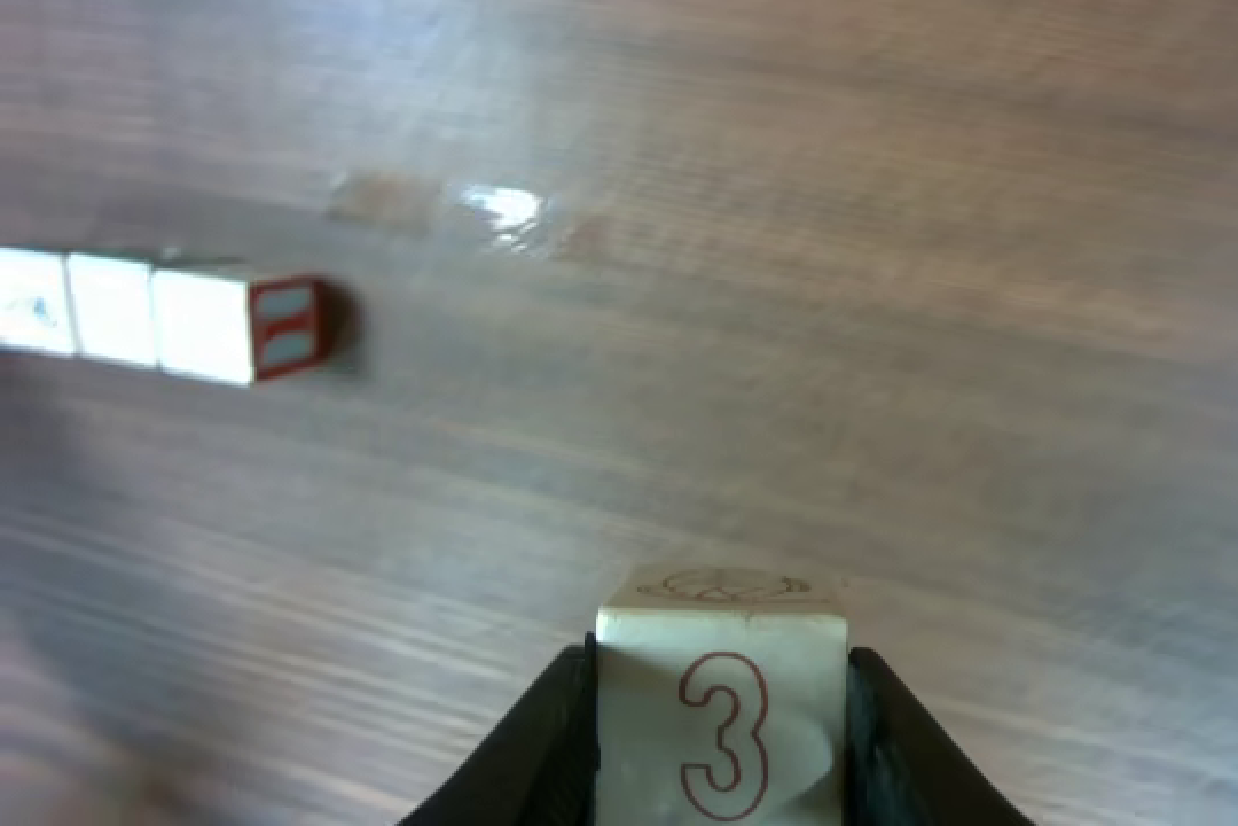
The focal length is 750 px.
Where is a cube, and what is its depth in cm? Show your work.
Position in the image: (35, 322)
Edges: (36, 251), (36, 349)
Apparent span = 349 − 251 = 98 px
Physical span ≈ 3.0 cm
Depth = focal length × physical span / apparent span = 750 × 3.0 / 98 = 23.0 cm
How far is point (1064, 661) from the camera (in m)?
0.220
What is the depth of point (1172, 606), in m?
0.209
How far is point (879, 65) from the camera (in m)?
0.187
